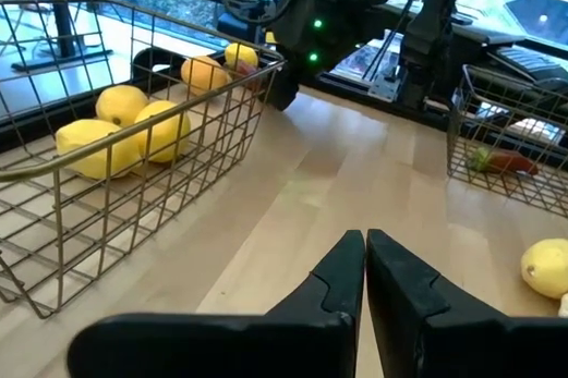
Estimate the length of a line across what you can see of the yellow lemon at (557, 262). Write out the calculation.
True size ≈ 4.6 cm
Opposite edges: (550, 240), (566, 291)
Size in the image = √((566 − 550)² + (291 − 240)²) = 53 px
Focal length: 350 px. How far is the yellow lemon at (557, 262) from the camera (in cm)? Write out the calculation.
Depth = focal length × true size / size in the image = 350 × 4.6 / 53 = 30.4 cm
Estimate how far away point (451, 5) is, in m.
0.561
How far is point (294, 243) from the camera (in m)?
0.318
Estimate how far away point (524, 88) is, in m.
0.766
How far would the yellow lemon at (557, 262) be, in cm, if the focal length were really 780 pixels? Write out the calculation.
Depth = focal length × true size / size in the image = 780 × 4.6 / 53 = 67.7 cm
